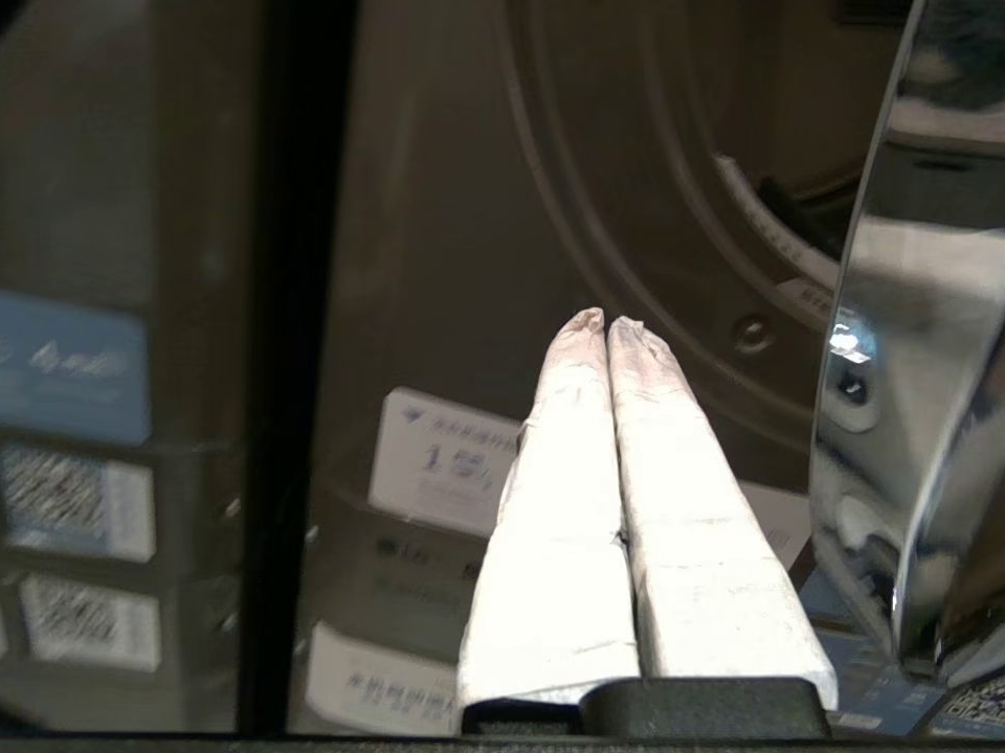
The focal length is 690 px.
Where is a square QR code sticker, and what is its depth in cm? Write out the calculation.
Location: (93, 625)
Edges: (24, 616), (159, 631)
Apparent size = √((159 − 24)² + (631 − 616)²) = 136 px
Real size ≈ 10.4 cm
Depth = focal length × real size ÷ apparent size = 690 × 10.4 ÷ 136 = 52.8 cm
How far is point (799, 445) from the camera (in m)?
0.42
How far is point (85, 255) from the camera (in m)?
0.39
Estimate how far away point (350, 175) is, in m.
0.37
